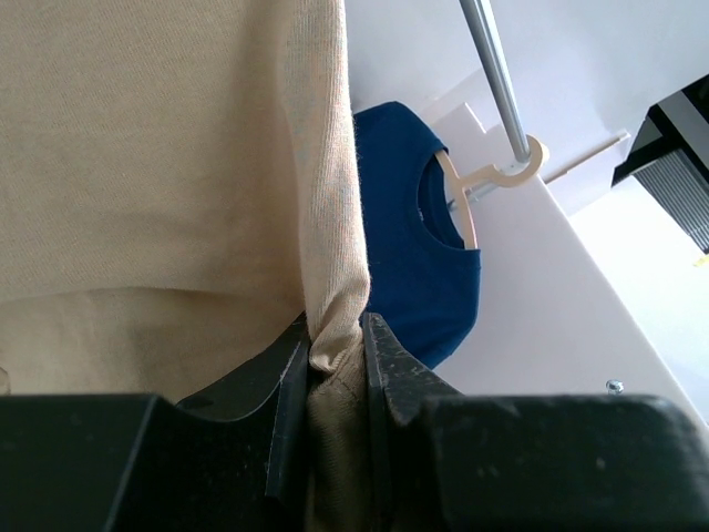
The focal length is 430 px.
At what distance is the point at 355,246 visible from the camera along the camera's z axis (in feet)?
0.36

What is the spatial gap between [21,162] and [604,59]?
116.7 cm

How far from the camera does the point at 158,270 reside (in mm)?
152

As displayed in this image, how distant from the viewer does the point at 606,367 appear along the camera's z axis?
67.3cm

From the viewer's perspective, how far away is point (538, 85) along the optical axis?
3.152ft

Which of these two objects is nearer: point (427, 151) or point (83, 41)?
point (83, 41)

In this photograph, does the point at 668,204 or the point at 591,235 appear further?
the point at 668,204

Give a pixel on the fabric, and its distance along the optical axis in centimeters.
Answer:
(166, 165), 14.4 centimeters

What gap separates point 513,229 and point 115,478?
79.5cm

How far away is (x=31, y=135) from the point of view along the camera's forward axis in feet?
0.45

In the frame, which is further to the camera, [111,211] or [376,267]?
[376,267]

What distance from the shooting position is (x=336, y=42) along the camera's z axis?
10.7cm

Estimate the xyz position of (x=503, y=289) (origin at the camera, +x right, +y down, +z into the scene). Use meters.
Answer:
(0.256, 0.031, 0.760)

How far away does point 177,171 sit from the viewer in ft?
0.48

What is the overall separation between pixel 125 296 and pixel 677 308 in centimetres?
195.6

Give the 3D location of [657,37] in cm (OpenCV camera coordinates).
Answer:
(69.0, -54.1, 98.8)

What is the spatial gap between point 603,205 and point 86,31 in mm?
2074

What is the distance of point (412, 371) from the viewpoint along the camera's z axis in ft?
0.29
